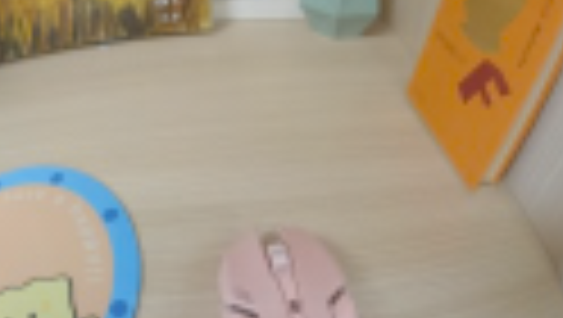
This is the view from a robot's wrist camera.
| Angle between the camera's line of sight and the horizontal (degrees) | 43 |
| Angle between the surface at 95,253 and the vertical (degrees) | 90 |
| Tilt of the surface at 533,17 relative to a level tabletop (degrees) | 83 |
